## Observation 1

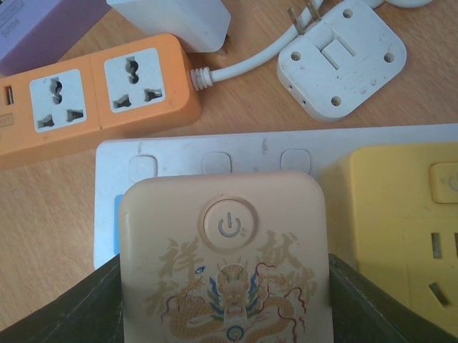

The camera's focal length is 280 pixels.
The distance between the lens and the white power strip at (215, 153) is 154 millimetres.
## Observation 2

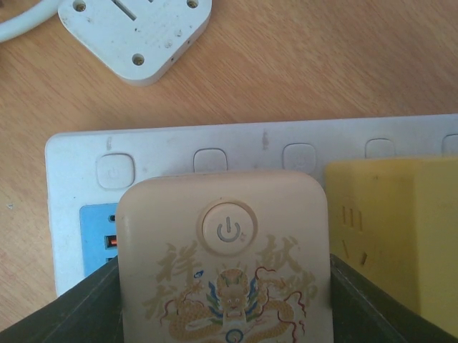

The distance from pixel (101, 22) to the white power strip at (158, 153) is 71 millimetres.
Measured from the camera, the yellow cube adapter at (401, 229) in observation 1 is 85 millimetres away.
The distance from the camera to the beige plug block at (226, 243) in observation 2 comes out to 69 millimetres.
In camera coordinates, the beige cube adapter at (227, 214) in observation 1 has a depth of 68 millimetres.
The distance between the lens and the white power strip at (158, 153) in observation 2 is 126 millimetres.
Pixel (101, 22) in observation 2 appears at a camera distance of 135 millimetres.
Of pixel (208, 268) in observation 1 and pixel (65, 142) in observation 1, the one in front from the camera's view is pixel (208, 268) in observation 1.
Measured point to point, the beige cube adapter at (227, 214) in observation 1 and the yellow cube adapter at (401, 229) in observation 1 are 56 millimetres apart.
